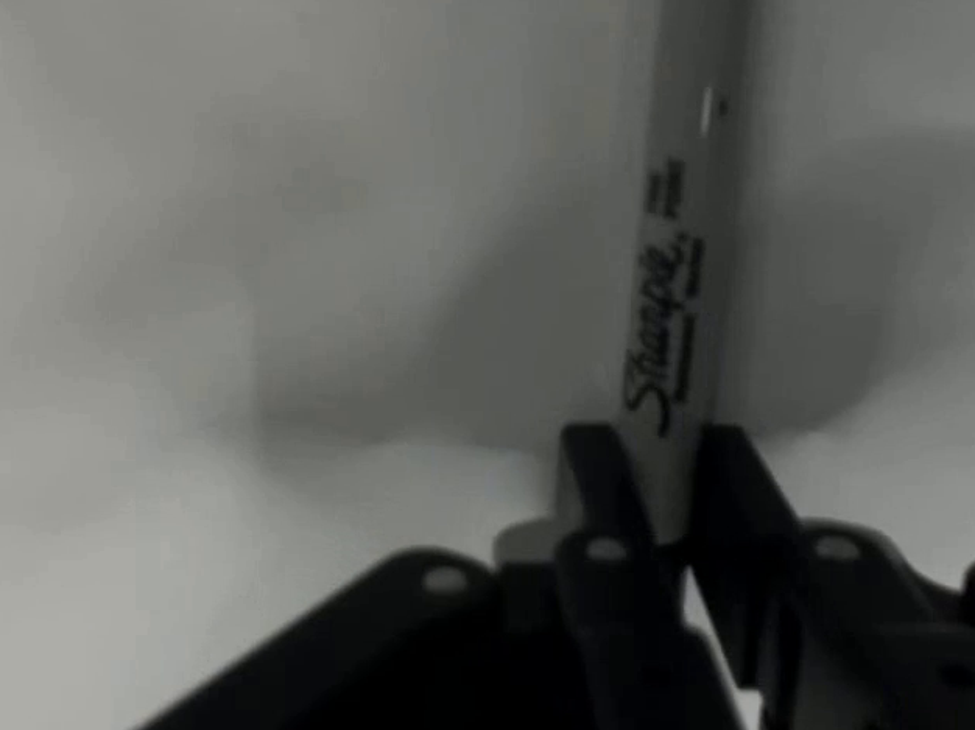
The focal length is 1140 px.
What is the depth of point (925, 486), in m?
0.19
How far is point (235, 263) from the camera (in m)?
0.16
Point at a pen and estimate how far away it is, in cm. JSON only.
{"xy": [687, 243], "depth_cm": 15.6}
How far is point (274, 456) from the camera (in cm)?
17.9
